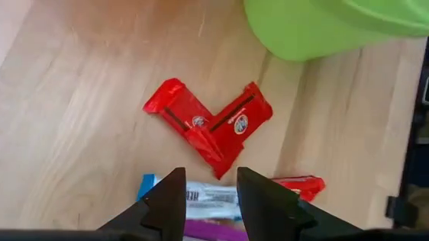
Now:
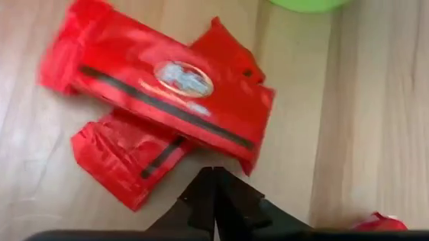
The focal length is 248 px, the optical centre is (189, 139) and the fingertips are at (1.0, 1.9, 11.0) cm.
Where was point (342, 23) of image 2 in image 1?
[309, 68]
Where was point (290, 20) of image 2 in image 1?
[279, 64]
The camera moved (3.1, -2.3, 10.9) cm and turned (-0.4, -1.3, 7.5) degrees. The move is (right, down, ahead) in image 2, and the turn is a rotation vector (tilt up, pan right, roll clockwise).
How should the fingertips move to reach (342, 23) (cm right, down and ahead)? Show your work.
Same point in image 1: (309, 68)
Lens distortion: small
With the camera's turn undone = (309, 68) rotated by (0.4, 1.3, -7.5) degrees = (306, 50)
Parallax in x = 306 - 342 = -36 px
Pixels from centre = 306 - 189 = 117 px
Depth = (focal length × move right - pixels from centre × move ahead) / parallax = (248 × 3.1 - 117 × 10.9) / (-36) = (768.8 - 1275.3) / (-36) = -506.5 / (-36) = 14.1 cm
Right of the camera ≈ 8.8 cm
Down from the camera ≈ -6.8 cm
From the fingertips = (right, down, depth) - fingertips = (8.8, -6.8, 14.1) - (1.0, 1.9, 11.0) = (7.8, -8.7, 3.1) cm
Would the fingertips close on that exact spot? no
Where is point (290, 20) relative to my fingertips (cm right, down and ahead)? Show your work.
Same point in image 1: (279, 64)
Lens distortion: small
With the camera's turn undone = (279, 64) rotated by (0.4, 1.3, -7.5) degrees = (275, 50)
Parallax in y = 50 - 20 = 30 px
Pixels from centre = 50 - 139 = -89 px
Depth = (focal length × move down - pixels from centre × move ahead) / parallax = (248 × (-2.3) - (-89) × 10.9) / 30 = (-570.4 - (-970.1)) / 30 = 399.7 / 30 = 13.3 cm
Right of the camera = (x - centre x) × depth / focal length = (290 - 189) × 13.3 / 248 = 5.4 cm
Down from the camera = (y - centre y) × depth / focal length = (20 - 139) × 13.3 / 248 = -6.4 cm
From the fingertips = (right, down, depth) - fingertips = (5.4, -6.4, 13.3) - (1.0, 1.9, 11.0) = (4.4, -8.3, 2.3) cm
Would the fingertips close on that exact spot? no
